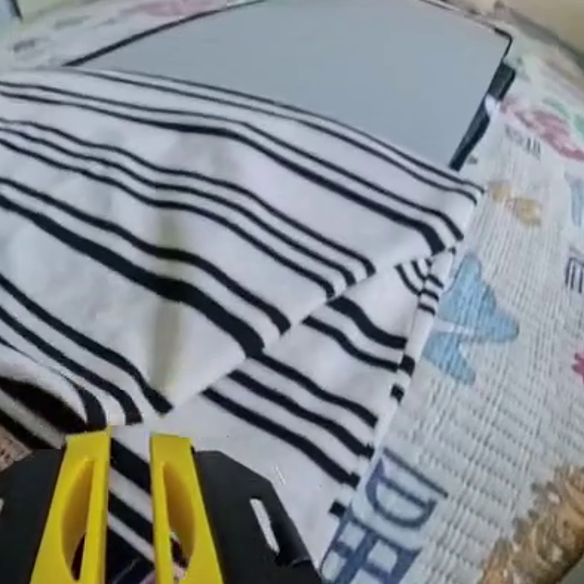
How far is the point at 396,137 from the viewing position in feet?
1.919

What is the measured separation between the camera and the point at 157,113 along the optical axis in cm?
51.7

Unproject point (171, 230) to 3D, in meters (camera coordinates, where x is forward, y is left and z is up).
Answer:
(0.370, 0.102, 0.057)

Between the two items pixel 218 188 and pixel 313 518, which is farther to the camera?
pixel 218 188

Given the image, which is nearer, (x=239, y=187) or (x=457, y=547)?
(x=457, y=547)

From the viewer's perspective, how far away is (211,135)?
0.483 metres

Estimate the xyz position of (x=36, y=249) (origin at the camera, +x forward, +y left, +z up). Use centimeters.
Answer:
(33.8, 22.2, 5.2)

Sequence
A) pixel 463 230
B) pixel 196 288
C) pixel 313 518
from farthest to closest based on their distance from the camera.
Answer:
pixel 463 230 → pixel 196 288 → pixel 313 518

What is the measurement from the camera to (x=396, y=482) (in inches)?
11.70

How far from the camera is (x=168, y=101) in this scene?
54.3cm

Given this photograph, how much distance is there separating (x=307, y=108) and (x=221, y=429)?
491 millimetres

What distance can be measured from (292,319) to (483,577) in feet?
0.793

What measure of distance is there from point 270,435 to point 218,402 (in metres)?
0.042

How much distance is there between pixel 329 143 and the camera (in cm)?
49.8

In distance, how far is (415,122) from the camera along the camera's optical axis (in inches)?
25.06

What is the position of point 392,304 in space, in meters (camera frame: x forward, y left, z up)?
(0.385, -0.088, -0.008)

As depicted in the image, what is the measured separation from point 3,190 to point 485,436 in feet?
1.736

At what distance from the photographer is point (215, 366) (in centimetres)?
28.4

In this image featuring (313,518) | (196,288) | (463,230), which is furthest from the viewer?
(463,230)

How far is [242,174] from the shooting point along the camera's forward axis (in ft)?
1.428

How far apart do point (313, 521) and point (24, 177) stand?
45.3 cm

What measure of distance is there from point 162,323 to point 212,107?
0.354 meters

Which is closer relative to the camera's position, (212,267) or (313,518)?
(313,518)
